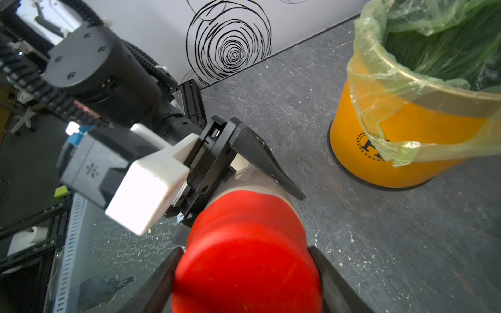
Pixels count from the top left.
Tell me the distance from the camera to the red lid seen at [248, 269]. (in millimeters) -> 71
